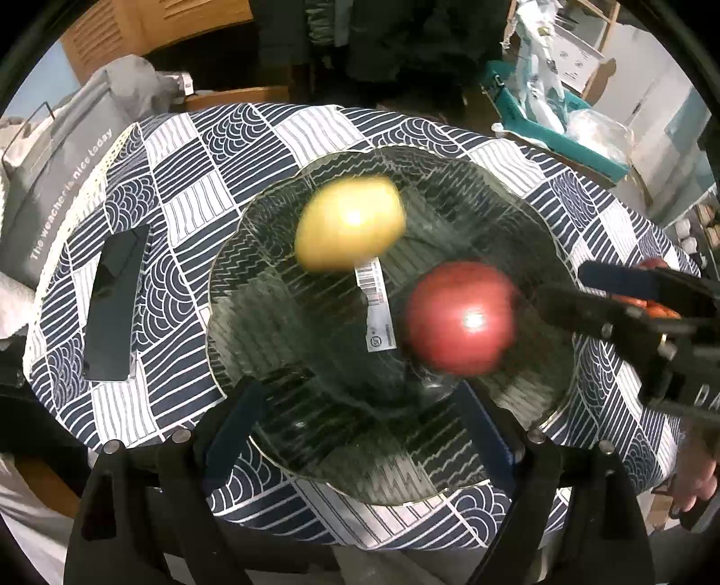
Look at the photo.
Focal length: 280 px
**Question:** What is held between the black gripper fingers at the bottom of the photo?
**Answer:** Nothing is held between them; the fingers are open and empty.

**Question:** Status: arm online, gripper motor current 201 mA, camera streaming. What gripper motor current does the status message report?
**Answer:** The reported gripper motor current is 201 mA.

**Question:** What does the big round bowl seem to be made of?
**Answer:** It seems to be made of clear glass or a similar see-through material.

**Question:** which of the red apple at x=461, y=324 and pixel x=220, y=138 does the camera see from farther away
**Answer:** pixel x=220, y=138

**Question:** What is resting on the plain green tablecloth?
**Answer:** The tablecloth isn't plain green; it has a navy and white pattern, and a large bowl and a dark phone-like slab rest on it.

